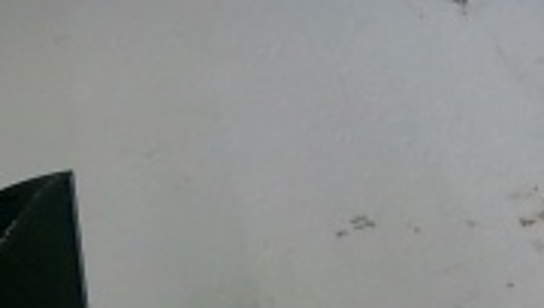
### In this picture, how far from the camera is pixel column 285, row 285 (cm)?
It's roughly 23.9 centimeters from the lens.

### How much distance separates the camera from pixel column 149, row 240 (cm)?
Roughly 24.8 centimeters from the viewpoint.

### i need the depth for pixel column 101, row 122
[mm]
Approximately 281 millimeters.

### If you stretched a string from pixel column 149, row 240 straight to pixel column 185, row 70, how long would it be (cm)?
Roughly 8.8 centimeters.

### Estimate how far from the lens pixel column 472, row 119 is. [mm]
289 millimeters from the camera.

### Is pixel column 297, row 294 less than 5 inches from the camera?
No.

